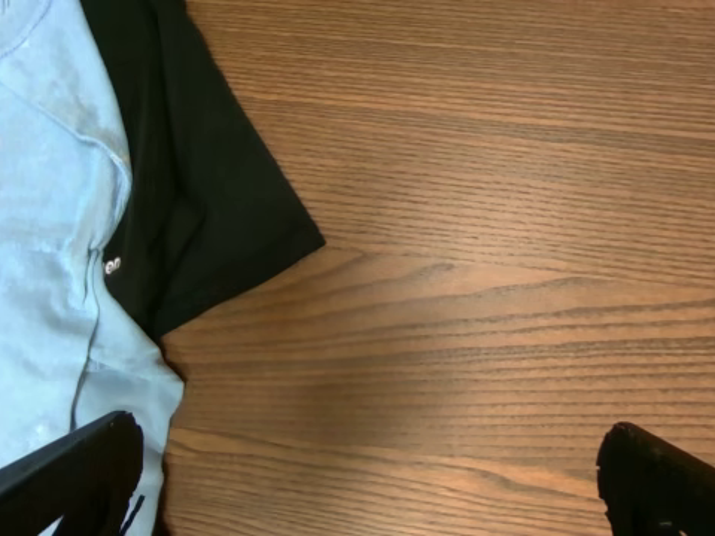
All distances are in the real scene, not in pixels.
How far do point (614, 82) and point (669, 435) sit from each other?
0.726 feet

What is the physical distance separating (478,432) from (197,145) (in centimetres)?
24.8

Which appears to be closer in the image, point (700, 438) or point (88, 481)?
point (88, 481)

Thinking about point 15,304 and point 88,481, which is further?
point 15,304

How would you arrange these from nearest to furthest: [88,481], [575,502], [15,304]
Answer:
[88,481], [15,304], [575,502]

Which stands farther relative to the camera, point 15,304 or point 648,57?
point 648,57

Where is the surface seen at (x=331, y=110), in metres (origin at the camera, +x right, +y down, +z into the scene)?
(-0.016, -0.098, 0.304)

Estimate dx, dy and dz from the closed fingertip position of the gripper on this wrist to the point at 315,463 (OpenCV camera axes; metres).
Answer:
(-0.029, 0.088, 0.206)

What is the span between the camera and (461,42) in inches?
11.82

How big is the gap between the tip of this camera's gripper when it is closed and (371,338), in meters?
0.206

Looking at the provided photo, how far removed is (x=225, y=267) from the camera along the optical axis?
30.2cm

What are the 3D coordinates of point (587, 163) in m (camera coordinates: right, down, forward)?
(0.143, -0.065, 0.294)

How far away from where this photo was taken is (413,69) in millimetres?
302

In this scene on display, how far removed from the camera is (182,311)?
304mm

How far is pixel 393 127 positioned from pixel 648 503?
0.259 m

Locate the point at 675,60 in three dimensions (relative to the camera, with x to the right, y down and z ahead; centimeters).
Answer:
(19.8, -13.0, 29.2)

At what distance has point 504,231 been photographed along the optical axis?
0.974 feet

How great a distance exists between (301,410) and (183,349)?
83 millimetres

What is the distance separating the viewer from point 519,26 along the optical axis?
298 millimetres

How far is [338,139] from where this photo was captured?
0.996 feet

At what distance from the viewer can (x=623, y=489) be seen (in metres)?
0.085

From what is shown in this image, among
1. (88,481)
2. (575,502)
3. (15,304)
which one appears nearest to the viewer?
(88,481)

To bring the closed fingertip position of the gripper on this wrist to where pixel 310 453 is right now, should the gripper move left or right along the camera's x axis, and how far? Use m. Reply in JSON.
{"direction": "left", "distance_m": 0.031}

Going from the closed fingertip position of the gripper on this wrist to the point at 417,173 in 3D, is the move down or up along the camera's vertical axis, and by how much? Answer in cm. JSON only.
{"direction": "up", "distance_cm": 9.3}

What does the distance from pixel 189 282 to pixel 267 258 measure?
5.0 centimetres

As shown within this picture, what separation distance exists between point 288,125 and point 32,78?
15.1 centimetres

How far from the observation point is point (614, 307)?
0.292 metres
